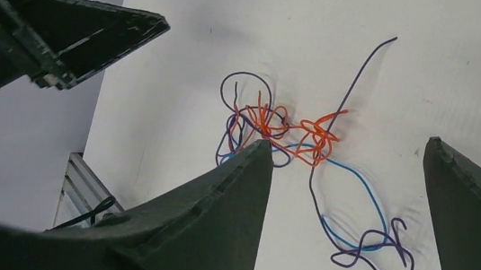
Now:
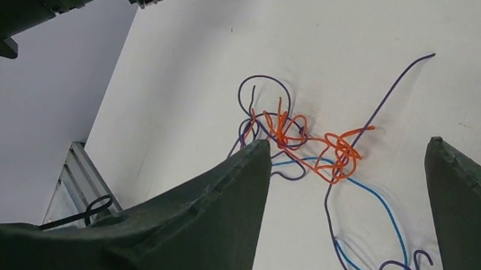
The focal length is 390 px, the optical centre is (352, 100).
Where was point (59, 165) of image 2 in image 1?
[61, 176]
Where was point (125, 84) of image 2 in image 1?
[114, 92]
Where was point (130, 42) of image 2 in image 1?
hidden
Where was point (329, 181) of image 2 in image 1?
[311, 164]
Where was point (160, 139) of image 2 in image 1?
[153, 142]
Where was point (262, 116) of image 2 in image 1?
[245, 110]
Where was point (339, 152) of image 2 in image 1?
[317, 137]
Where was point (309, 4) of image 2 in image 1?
out of view
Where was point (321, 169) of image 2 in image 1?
[302, 153]
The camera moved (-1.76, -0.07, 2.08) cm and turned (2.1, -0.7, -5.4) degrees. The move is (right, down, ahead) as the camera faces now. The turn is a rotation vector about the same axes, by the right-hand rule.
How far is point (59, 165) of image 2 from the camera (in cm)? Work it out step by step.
Same point in image 1: (61, 176)
Lens distortion: small
Corrected for the turn = (61, 176) rotated by (-2.1, 0.7, 5.4) degrees = (60, 163)
Parallax in y = 163 - 165 = -2 px, too small to triangulate
Depth by eye ~ 67.3 cm
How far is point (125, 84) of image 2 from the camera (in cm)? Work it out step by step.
Same point in image 1: (114, 92)
Lens distortion: small
Corrected for the turn = (114, 92) rotated by (-2.1, 0.7, 5.4) degrees = (122, 84)
Parallax in x = 122 - 125 = -3 px, too small to triangulate
Depth by eye ~ 59.0 cm
